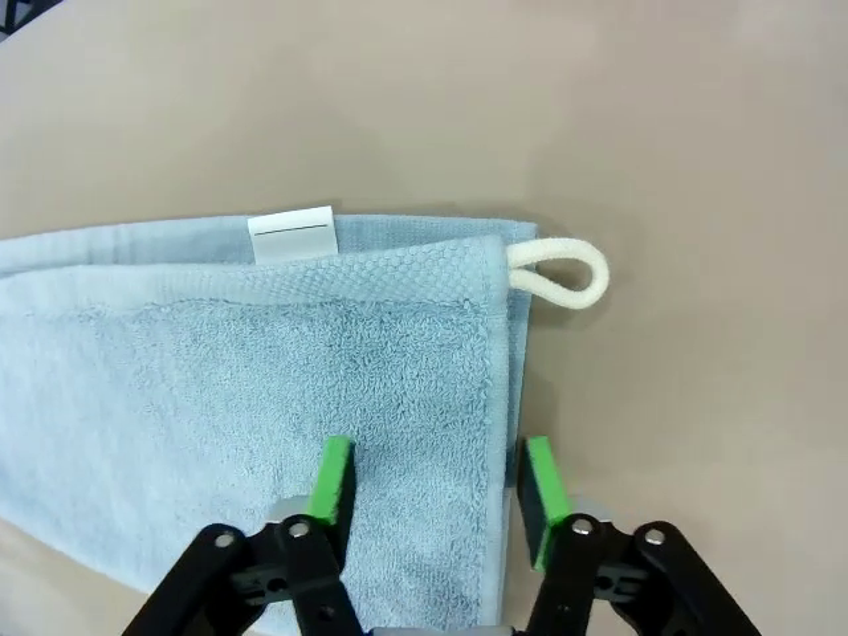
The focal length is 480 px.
### To put the white strip at [531, 252] on the opposite side of the white label at [298, 235] in the camera's view, should it be moved right or left?
[A] left
[B] right
A

### To centre the blue towel at [180, 376] in the photo, should the camera be panned left or right?
[A] right
[B] left
B

### Moving sideways, through which edge could the blue towel at [180, 376] leave the frame after the shorter trip: left or right?
[A] left
[B] right
A

### If the white label at [298, 235] were knocked directly away from the white strip at [531, 252], would it slide toward the left or right edge of the picture?
[A] left
[B] right
A

